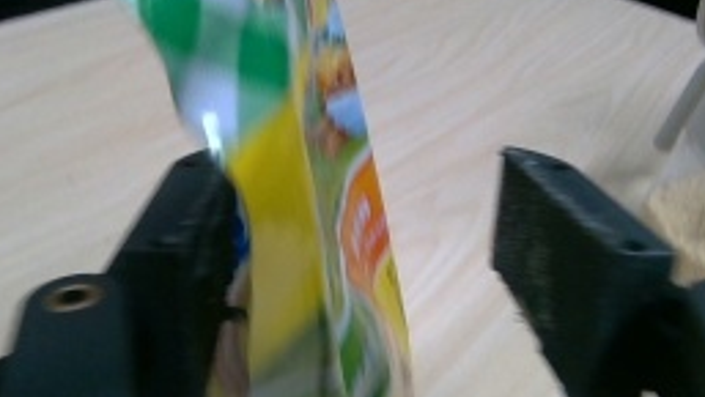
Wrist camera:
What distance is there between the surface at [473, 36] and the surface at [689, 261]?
28.1 cm.
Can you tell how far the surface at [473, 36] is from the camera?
51.4 cm.
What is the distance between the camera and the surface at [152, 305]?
7.0 cm.
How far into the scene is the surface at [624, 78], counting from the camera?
48.7 cm.
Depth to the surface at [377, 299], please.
14.3 cm.
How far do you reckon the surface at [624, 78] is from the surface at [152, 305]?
49.4 cm.
